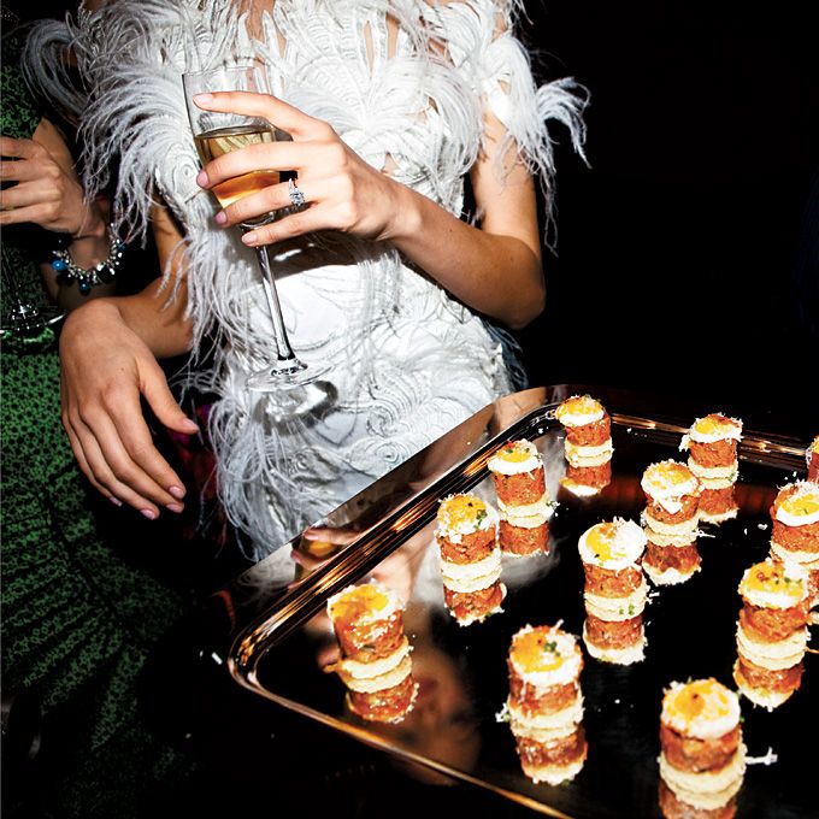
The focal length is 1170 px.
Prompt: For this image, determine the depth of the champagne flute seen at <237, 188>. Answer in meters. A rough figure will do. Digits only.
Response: 0.71

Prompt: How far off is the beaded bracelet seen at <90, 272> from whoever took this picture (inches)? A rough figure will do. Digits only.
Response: 39

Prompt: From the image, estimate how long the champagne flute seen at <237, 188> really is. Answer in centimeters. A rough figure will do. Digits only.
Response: 21

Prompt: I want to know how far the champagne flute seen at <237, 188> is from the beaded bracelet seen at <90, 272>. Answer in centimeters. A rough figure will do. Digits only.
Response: 33

